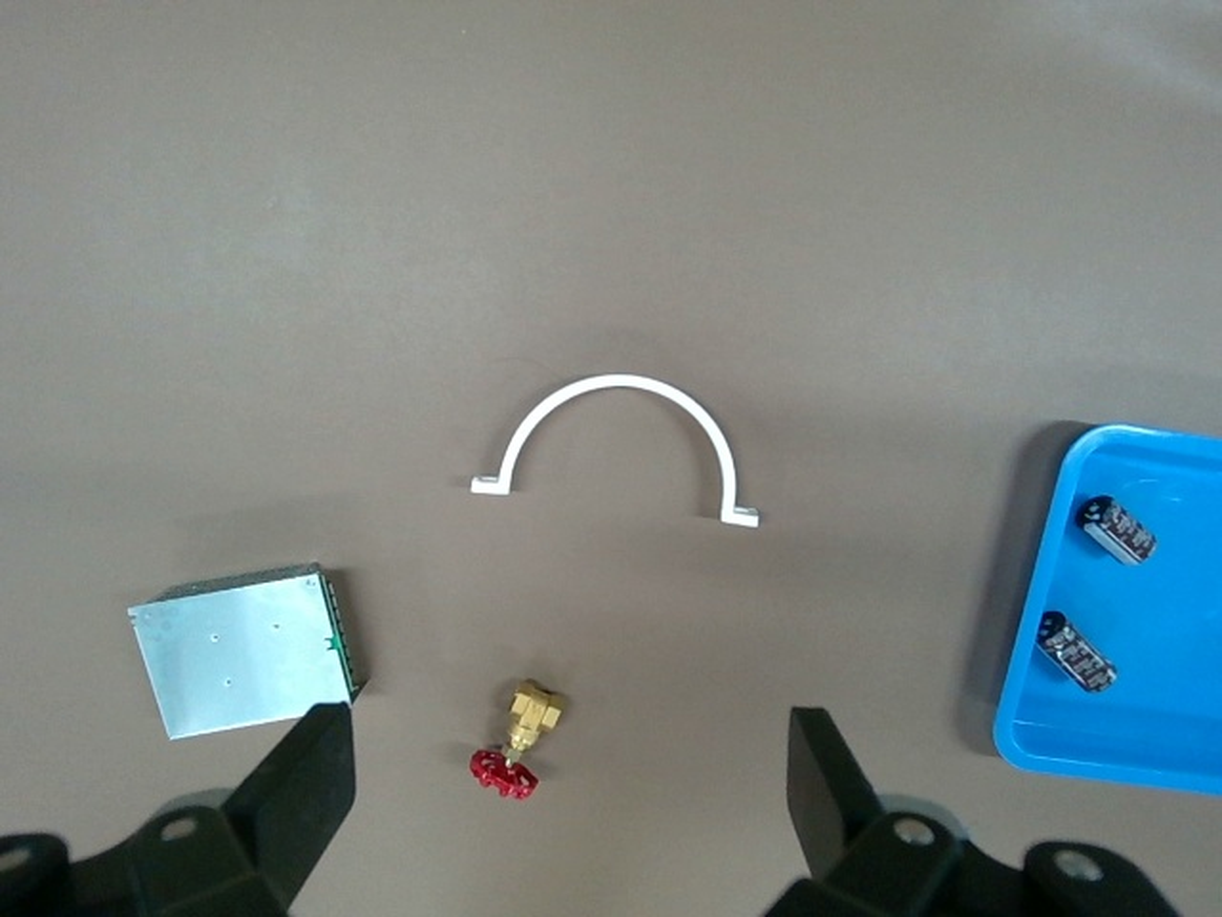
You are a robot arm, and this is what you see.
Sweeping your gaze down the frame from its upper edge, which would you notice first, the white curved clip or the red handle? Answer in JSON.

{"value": "the white curved clip"}

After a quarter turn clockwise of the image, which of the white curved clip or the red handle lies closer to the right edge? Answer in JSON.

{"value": "the white curved clip"}

